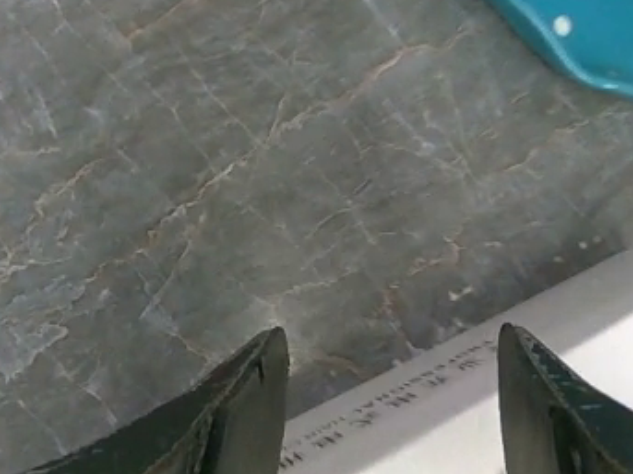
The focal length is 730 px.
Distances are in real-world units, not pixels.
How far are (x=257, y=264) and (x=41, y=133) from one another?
0.236 ft

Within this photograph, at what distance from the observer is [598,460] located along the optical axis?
78 mm

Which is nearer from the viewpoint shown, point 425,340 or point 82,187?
point 82,187

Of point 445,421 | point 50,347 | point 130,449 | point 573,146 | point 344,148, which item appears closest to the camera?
point 130,449

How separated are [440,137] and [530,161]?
0.128ft

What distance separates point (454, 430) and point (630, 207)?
0.15 metres

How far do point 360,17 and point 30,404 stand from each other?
15.7 cm

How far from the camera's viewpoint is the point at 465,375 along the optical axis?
0.661 feet

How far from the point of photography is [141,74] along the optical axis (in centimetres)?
22.3

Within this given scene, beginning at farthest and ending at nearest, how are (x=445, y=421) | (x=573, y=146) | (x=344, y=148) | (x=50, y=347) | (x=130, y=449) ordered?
(x=573, y=146) → (x=344, y=148) → (x=50, y=347) → (x=445, y=421) → (x=130, y=449)

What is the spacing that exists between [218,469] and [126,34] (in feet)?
0.53

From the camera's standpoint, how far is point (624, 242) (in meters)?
0.28

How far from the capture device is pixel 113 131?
0.720ft

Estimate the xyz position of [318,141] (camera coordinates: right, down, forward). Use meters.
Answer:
(0.001, -0.031, 0.239)

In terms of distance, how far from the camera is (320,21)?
241 mm

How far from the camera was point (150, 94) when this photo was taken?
0.22 m

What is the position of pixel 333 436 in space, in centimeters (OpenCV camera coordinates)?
(0.5, 5.4, 19.4)

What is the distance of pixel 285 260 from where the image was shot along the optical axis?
234 millimetres

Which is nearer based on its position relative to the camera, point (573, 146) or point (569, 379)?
point (569, 379)

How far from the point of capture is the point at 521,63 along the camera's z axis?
26.6 centimetres

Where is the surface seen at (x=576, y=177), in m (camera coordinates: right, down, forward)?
(0.101, -0.023, 0.273)

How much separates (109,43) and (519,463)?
0.17 m

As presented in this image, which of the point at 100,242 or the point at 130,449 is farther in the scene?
the point at 100,242
